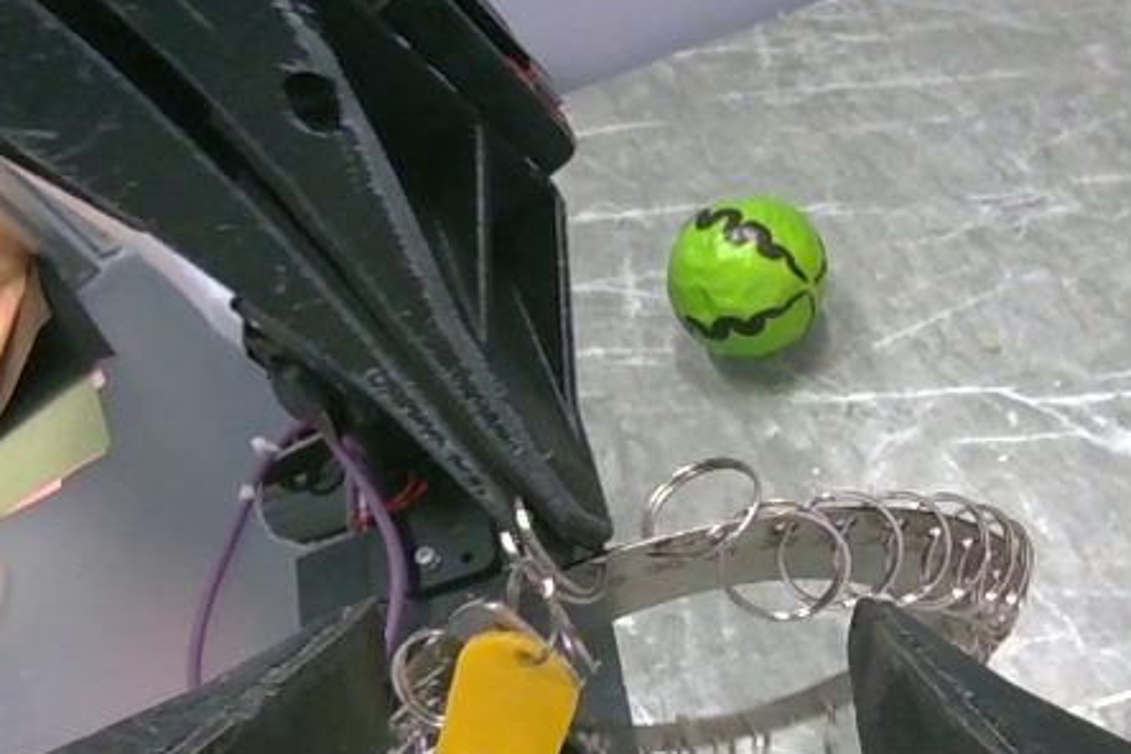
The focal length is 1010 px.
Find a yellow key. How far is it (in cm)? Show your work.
Pixel: (515, 694)
Edges: (449, 700), (565, 739)
Apparent span = sqrt((565 - 449)^2 + (739 - 700)^2) = 122 px
True span ≈ 2.3 cm
Depth = focal length * true span / apparent span = 1010 * 2.3 / 122 = 19.0 cm
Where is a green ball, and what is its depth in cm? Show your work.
Pixel: (747, 266)
Edges: (668, 277), (824, 277)
Apparent span = 824 - 668 = 156 px
True span ≈ 7.7 cm
Depth = focal length * true span / apparent span = 1010 * 7.7 / 156 = 49.9 cm
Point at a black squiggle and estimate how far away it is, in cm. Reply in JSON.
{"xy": [724, 324], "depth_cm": 50.1}
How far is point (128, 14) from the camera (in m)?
0.137
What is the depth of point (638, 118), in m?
0.671
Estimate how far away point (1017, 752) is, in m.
0.088
